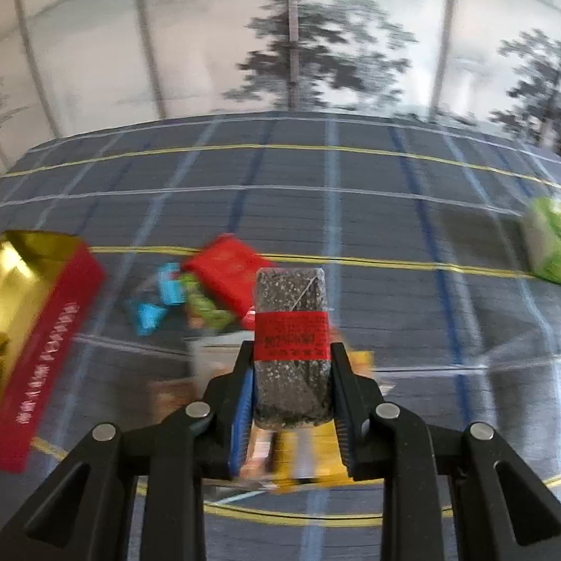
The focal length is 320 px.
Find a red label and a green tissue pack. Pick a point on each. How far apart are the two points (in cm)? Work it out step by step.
Red label: at (295, 334), depth ≈ 10.8 cm
Green tissue pack: at (559, 251), depth ≈ 23.5 cm
Gap in the image plane ≈ 27.7 cm
Depth gap = 23.5 - 10.8 = 12.7 cm
Straight-line distance = √(gap in the image plane² + depth gap²) = √(27.7² + 12.7²) = 30.5 cm
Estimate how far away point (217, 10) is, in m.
0.69
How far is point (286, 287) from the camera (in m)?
0.12
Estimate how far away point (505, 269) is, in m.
0.28
